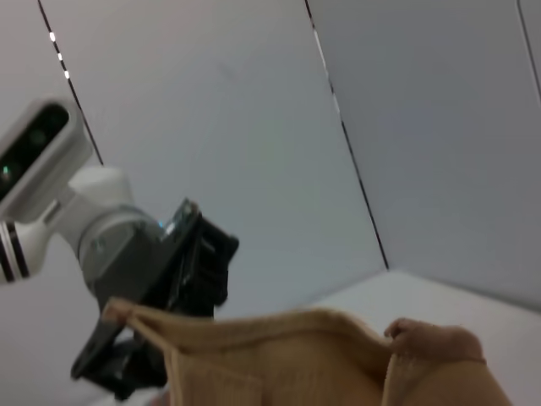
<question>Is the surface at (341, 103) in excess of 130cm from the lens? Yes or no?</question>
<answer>no</answer>
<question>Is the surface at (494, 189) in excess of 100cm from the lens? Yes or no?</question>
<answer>no</answer>
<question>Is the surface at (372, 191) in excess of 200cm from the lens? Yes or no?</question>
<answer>no</answer>
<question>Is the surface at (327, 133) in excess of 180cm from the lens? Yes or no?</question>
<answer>no</answer>
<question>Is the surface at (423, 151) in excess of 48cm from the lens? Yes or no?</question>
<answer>yes</answer>
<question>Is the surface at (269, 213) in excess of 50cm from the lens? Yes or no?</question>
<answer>yes</answer>
